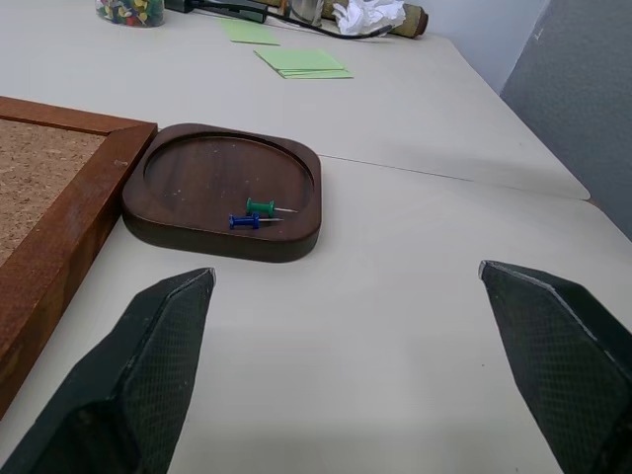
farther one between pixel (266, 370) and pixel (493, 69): pixel (493, 69)
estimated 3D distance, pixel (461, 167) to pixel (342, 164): 98 millimetres
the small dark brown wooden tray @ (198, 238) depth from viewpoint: 164 millimetres
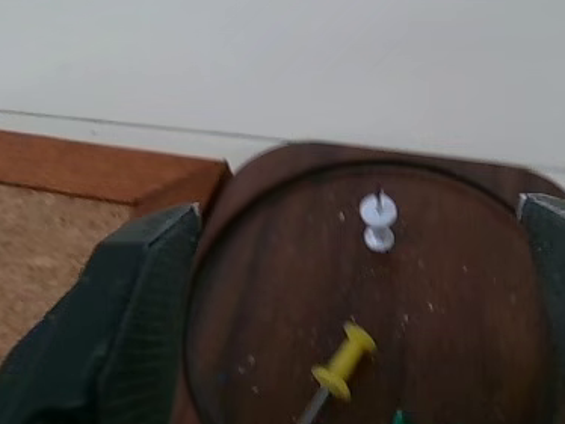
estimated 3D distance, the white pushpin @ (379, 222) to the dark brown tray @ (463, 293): 28 millimetres
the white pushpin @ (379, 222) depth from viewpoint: 159 millimetres
